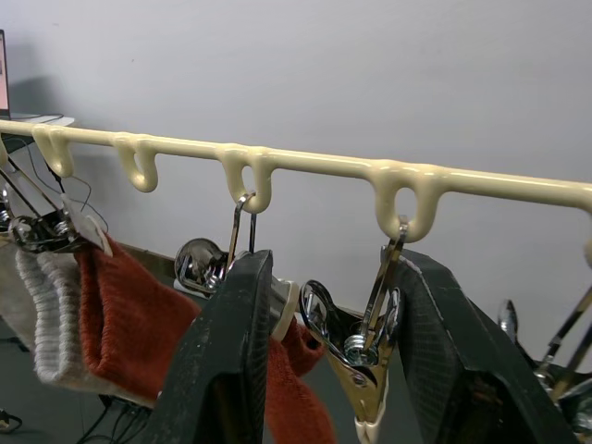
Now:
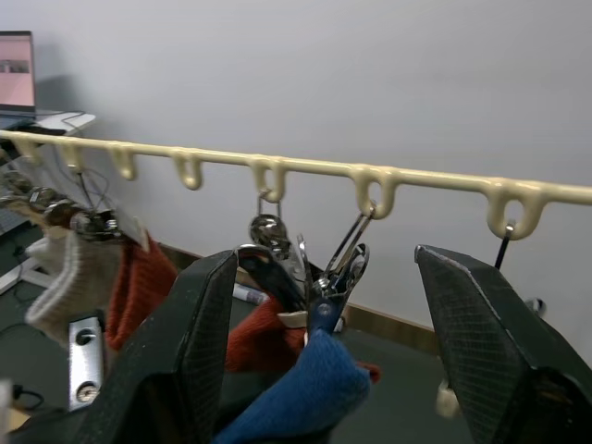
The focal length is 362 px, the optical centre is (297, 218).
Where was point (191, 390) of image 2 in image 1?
on the gripper
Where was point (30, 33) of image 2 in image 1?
[2, 32]
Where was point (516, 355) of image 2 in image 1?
on the gripper
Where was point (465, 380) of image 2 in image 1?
on the gripper
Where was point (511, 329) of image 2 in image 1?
on the gripper
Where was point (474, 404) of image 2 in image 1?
on the gripper
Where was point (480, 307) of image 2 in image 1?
on the gripper
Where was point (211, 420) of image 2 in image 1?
on the gripper
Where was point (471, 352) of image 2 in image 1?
on the gripper
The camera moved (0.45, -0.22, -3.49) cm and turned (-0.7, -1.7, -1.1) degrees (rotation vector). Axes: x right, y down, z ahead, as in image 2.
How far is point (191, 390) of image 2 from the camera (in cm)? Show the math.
Same point in image 1: it moves with the camera, so can't triangulate
Depth by eye ~ 6.5 cm
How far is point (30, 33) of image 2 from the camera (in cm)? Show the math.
Same point in image 1: (2, 32)
Lens distortion: small
Corrected for the turn = (2, 32) rotated by (0.7, 1.7, 1.1) degrees = (21, 25)
Shift in x = 21 - 30 = -9 px, too small to triangulate
Depth by eye ~ 93.5 cm
